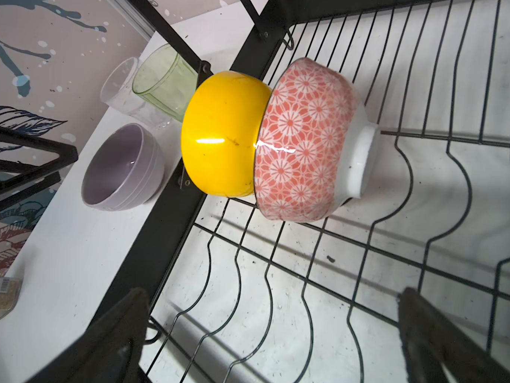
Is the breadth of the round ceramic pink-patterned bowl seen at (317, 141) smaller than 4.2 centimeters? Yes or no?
no
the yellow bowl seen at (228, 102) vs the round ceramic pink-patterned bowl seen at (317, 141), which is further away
the yellow bowl
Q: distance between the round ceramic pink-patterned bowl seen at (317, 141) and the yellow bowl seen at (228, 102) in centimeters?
8 centimeters
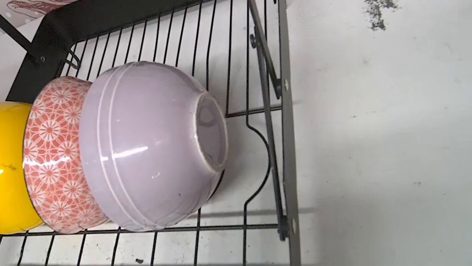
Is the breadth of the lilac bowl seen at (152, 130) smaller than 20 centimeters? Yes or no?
yes
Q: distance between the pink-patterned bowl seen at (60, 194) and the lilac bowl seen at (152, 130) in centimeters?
8 centimeters
